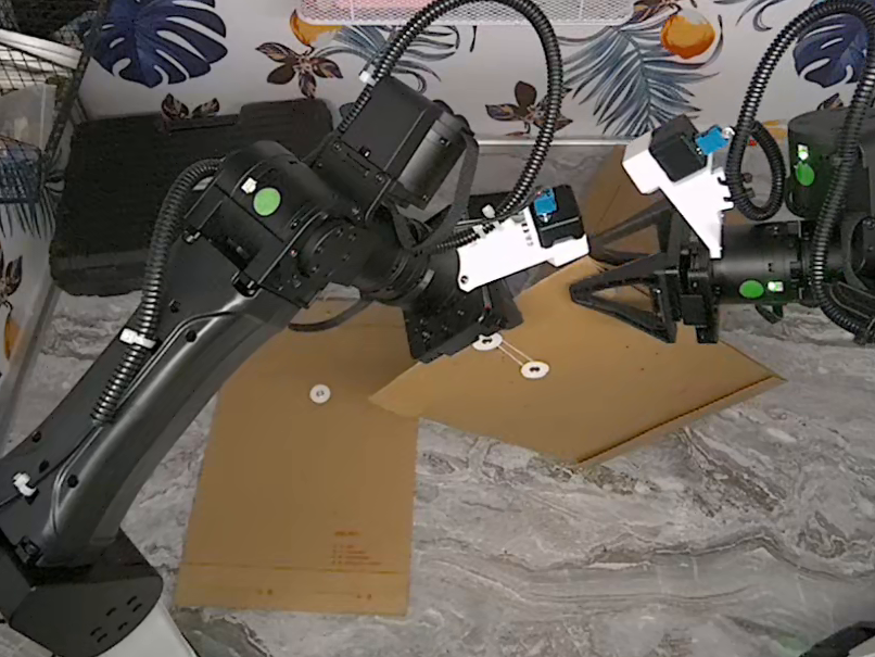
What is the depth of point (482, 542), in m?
0.87
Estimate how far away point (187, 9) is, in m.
1.10
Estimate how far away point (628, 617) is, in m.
0.82
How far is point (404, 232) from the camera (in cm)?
51.5
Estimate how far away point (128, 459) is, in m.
0.42
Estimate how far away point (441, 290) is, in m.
0.54
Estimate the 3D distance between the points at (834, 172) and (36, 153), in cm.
66.8
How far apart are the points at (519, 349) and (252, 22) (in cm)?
67.7
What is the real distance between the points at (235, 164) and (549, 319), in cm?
29.8
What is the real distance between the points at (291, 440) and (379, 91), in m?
0.58
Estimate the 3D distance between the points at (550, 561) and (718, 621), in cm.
17.4
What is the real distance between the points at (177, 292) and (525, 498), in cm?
59.4
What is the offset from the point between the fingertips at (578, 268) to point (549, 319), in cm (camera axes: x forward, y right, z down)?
1.5, -2.0, 4.1
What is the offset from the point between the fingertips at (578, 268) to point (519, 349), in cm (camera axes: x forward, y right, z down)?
4.4, -4.0, 6.8
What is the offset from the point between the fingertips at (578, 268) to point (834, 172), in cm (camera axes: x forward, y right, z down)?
-12.4, 13.5, -6.4
